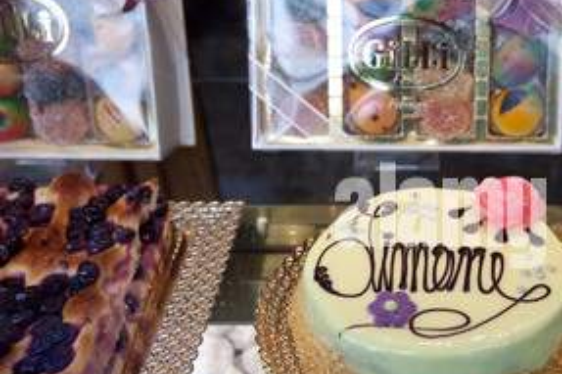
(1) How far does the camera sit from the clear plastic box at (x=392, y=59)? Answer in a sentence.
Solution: The clear plastic box at (x=392, y=59) has a depth from the camera of 99.2 centimetres.
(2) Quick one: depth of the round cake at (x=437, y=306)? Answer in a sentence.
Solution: The range from the camera to the round cake at (x=437, y=306) is 81.9 centimetres.
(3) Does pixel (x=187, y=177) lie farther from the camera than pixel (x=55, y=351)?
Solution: Yes
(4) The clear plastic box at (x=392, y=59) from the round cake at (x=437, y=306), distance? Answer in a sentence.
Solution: distance from the clear plastic box at (x=392, y=59) to the round cake at (x=437, y=306) is roughly 26.1 centimetres
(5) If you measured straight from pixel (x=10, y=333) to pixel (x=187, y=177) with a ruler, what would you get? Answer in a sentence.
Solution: The real-world distance between pixel (x=10, y=333) and pixel (x=187, y=177) is approximately 25.5 centimetres.
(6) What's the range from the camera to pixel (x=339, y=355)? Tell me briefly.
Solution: Measured from the camera, pixel (x=339, y=355) is 81.7 centimetres away.
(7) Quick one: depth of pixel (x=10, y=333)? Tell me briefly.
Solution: In camera coordinates, pixel (x=10, y=333) has a depth of 80.6 centimetres.
